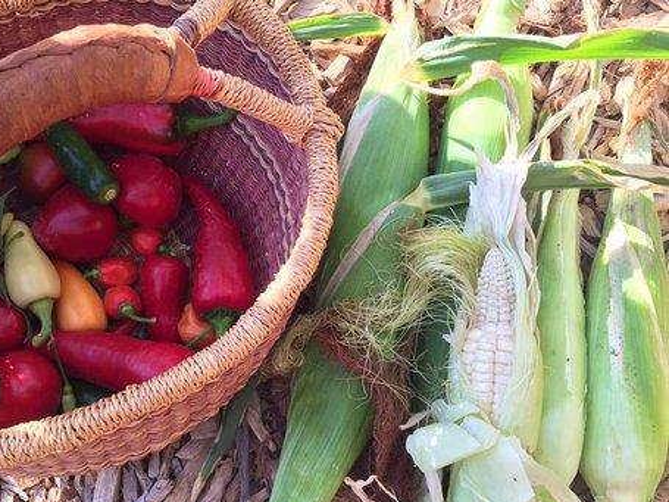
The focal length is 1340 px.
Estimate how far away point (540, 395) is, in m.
0.772
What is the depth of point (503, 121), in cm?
86.3
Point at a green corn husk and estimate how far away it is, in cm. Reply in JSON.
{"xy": [557, 351], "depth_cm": 79.6}
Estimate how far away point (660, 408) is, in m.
0.782
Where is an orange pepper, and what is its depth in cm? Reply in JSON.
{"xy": [78, 302], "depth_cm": 80.8}
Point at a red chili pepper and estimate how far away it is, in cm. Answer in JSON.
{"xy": [146, 127], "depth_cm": 82.9}
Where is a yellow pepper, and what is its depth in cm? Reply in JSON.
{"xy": [31, 277], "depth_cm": 79.3}
